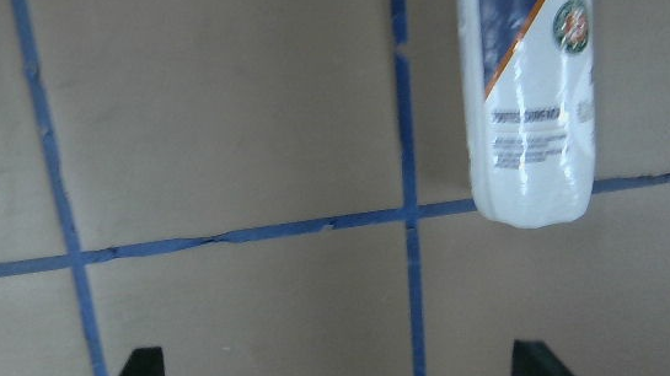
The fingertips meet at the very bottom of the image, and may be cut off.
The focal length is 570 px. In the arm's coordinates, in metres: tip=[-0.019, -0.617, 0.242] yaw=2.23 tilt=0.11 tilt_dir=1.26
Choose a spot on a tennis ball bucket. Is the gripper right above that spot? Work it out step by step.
Tennis ball bucket: at (525, 41)
Spot straight below the gripper: (288, 173)
Offset right in the image: about 0.131 m
Offset up in the image: about 0.089 m
Image right, in the arm's axes = (cos(yaw), sin(yaw)) = (cos(2.23), sin(2.23)) = (-0.612, 0.790)
Image up, in the arm's axes = (-sin(yaw), cos(yaw)) = (-0.790, -0.612)
Move = offset right * image right + offset up * image up = 0.131 * (-0.612, 0.790) + 0.089 * (-0.790, -0.612) = (-0.150, 0.049) m
New position = tip + move = (-0.019, -0.617) + (-0.150, 0.049) = (-0.169, -0.568) m
Length of the move = sqrt((-0.150)^2 + 0.049^2) = 0.158 m
Lined up (within 0.02 m)? 0.158 >= 0.02, so no
